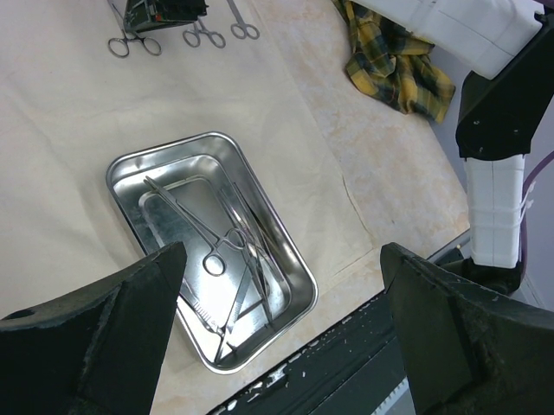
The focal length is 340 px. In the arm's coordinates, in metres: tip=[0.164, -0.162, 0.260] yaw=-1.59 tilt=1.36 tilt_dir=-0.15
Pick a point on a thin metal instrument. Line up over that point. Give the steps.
Thin metal instrument: at (154, 49)
Spot straight below the gripper: (165, 319)
Offset right in the image ~ -0.069 m
Offset up in the image ~ 0.340 m
Image right, in the arm's axes = (cos(yaw), sin(yaw)) = (cos(-1.59), sin(-1.59)) = (-0.019, -1.000)
Image up, in the arm's axes = (-sin(yaw), cos(yaw)) = (1.000, -0.019)
Move = offset right * image right + offset up * image up = -0.069 * (-0.019, -1.000) + 0.340 * (1.000, -0.019) = (0.341, 0.063) m
New position = tip + move = (0.164, -0.162) + (0.341, 0.063) = (0.505, -0.099) m
Length of the move = sqrt(0.341**2 + 0.063**2) = 0.347 m
Lined up already (within 0.02 m)? 0.347 >= 0.02, so no
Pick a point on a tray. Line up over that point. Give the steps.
Tray: at (202, 168)
Spot straight below the gripper: (165, 319)
Offset right in the image ~ 0.018 m
Offset up in the image ~ 0.183 m
Image right, in the arm's axes = (cos(yaw), sin(yaw)) = (cos(-1.59), sin(-1.59)) = (-0.019, -1.000)
Image up, in the arm's axes = (-sin(yaw), cos(yaw)) = (1.000, -0.019)
Move = offset right * image right + offset up * image up = 0.018 * (-0.019, -1.000) + 0.183 * (1.000, -0.019) = (0.183, -0.021) m
New position = tip + move = (0.164, -0.162) + (0.183, -0.021) = (0.347, -0.183) m
Length of the move = sqrt(0.183**2 + (-0.021)**2) = 0.184 m
Lined up already (within 0.02 m)? 0.184 >= 0.02, so no
